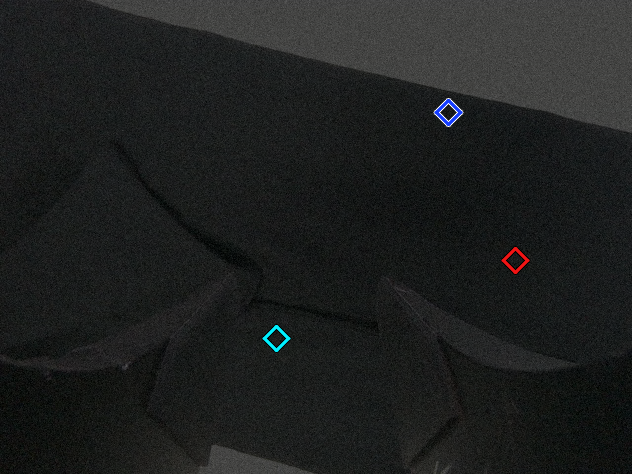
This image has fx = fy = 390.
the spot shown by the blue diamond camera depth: 184 millimeters
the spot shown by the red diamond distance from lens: 202 millimeters
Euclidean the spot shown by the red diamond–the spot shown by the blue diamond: 85 millimeters
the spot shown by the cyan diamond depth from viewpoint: 245 millimeters
